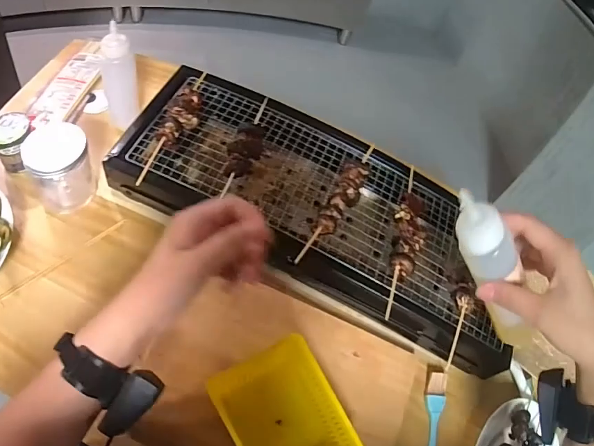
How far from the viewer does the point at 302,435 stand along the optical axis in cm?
44.8

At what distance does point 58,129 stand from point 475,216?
47.9cm

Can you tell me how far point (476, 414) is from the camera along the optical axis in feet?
1.775

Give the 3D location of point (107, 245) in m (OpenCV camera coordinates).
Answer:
(-0.241, 0.027, 0.511)

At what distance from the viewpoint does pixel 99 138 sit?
1.965 feet

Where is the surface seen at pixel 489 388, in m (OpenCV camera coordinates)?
(0.316, 0.229, 0.579)

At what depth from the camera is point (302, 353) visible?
0.443m

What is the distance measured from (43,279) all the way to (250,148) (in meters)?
0.314

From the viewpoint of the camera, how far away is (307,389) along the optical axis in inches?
17.37

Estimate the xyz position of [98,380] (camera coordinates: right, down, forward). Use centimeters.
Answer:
(-17.0, 13.8, 32.7)

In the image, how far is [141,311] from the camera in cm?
34.5

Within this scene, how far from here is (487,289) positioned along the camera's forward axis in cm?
34.3

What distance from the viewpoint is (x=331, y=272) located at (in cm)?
57.1

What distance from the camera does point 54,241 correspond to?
1.605 feet
